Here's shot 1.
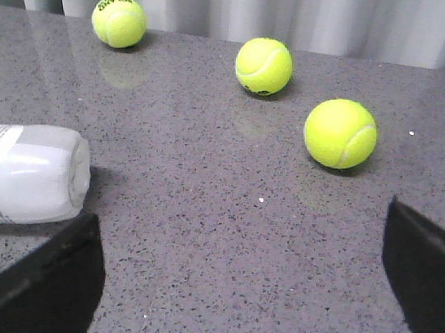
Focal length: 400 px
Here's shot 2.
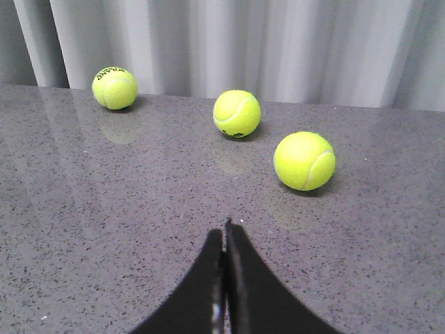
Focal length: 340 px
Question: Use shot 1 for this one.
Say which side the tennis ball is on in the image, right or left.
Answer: right

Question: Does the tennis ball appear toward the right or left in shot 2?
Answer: right

